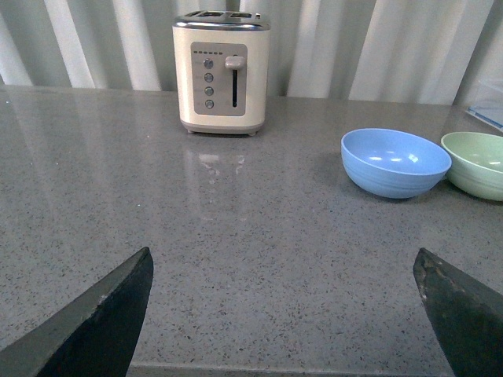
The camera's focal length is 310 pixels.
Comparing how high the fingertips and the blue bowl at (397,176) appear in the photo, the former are lower.
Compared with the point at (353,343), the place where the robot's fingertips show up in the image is higher.
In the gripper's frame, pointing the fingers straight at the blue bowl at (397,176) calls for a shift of 0.155 m right and 0.089 m down.
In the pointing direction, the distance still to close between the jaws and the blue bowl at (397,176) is 0.235 m.
